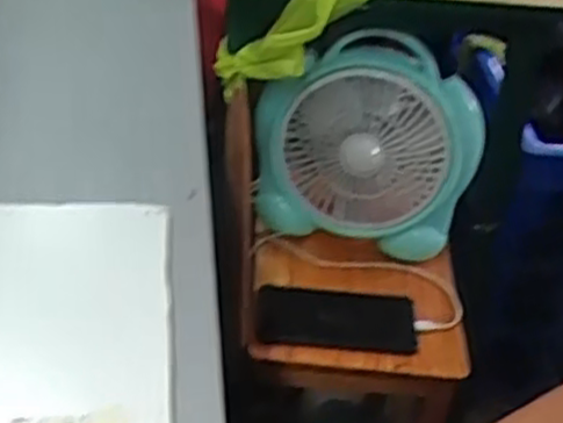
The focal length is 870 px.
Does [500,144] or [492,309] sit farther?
[492,309]

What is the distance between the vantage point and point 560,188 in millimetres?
1091

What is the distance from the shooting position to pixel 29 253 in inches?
21.40

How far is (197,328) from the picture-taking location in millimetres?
860

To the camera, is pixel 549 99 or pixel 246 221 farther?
pixel 549 99

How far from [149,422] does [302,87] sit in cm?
56.4

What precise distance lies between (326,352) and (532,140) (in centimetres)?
36.5

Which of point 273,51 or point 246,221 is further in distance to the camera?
point 246,221

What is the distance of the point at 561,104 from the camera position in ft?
4.247

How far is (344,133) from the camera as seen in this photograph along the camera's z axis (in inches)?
37.65

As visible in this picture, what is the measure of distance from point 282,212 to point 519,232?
0.301 metres

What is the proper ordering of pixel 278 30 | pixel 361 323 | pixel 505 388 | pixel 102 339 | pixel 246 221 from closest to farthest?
pixel 102 339 < pixel 278 30 < pixel 361 323 < pixel 246 221 < pixel 505 388

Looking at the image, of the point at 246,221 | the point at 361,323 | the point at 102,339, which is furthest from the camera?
the point at 246,221

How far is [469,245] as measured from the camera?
3.374ft

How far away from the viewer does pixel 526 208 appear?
1072mm

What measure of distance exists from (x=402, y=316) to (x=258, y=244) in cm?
18.6

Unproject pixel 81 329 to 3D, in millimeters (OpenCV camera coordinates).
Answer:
(-139, 82, 605)

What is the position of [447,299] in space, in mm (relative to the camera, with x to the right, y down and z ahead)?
(180, 95, 953)

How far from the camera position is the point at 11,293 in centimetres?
56.6

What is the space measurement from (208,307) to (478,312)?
393mm

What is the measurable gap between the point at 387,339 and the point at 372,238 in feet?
0.391

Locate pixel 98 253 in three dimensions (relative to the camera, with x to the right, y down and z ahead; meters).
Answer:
(-0.117, 0.027, 0.556)

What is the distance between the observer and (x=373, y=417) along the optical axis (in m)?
1.165
